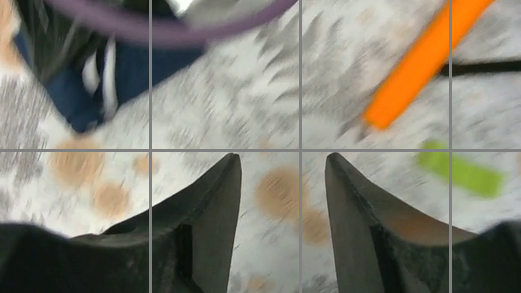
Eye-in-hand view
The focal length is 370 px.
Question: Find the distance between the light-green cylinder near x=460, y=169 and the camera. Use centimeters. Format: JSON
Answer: {"answer_cm": 35.2}

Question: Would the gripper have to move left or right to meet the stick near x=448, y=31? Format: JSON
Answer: {"answer": "right"}

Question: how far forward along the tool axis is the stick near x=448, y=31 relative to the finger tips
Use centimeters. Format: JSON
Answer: {"answer_cm": 19.6}

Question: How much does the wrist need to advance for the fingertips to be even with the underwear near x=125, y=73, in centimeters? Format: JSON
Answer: {"answer_cm": 14.5}

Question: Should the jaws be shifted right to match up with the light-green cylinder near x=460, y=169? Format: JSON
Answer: {"answer": true}

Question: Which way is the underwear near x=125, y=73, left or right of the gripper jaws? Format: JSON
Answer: {"answer": "left"}

